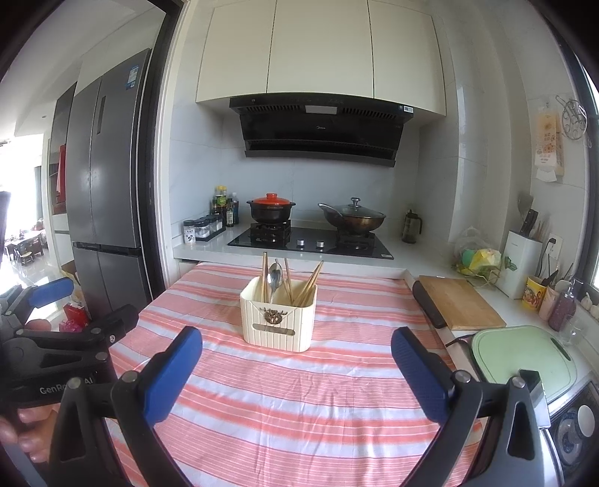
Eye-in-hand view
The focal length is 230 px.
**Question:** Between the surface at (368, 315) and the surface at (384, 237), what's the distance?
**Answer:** My estimate is 32.4 inches.

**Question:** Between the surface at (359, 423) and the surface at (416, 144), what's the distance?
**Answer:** My estimate is 58.5 inches.

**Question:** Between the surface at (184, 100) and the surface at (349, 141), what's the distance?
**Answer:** My estimate is 35.1 inches.

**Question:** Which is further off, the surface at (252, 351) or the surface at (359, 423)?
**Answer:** Probably the surface at (252, 351).

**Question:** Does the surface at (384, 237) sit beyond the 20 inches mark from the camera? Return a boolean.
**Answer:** true

